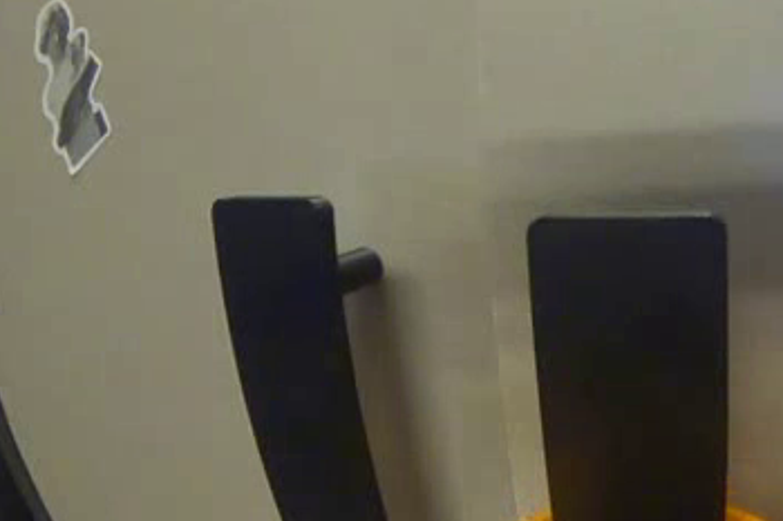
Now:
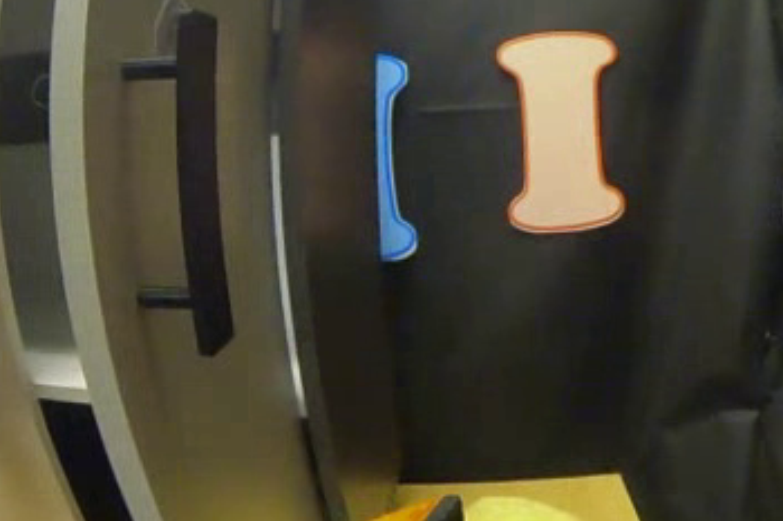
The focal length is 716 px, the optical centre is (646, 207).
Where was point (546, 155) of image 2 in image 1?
out of view
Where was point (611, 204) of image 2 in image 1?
out of view
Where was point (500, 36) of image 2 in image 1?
out of view
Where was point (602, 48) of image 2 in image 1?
out of view
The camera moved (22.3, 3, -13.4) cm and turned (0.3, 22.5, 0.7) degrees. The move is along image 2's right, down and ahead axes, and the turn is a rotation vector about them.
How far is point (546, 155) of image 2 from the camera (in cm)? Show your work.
In image 1: out of view, so can't triangulate
Depth by eye ≈ 20.3 cm
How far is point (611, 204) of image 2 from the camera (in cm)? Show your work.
In image 1: out of view, so can't triangulate
Depth by eye ≈ 20.9 cm
